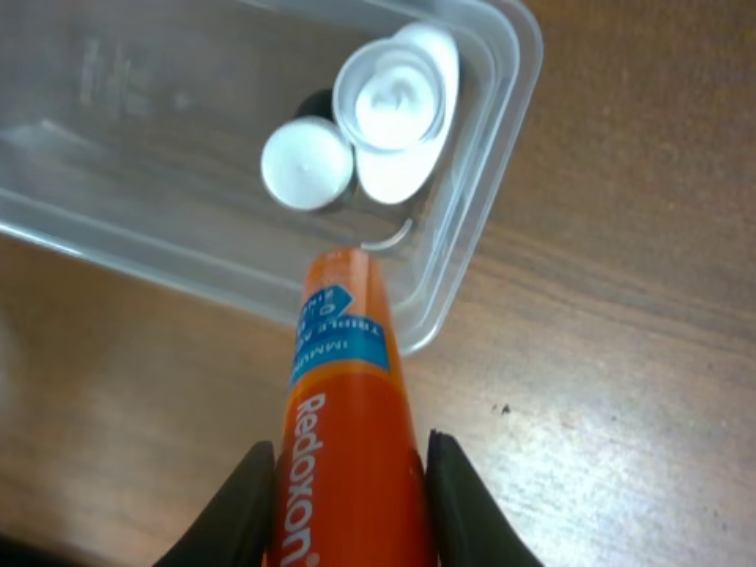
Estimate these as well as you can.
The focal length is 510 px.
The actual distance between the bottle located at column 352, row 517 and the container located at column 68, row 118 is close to 30.6 centimeters.
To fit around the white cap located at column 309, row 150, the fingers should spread 3.1 centimeters.
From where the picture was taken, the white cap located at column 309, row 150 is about 16.9 centimeters away.
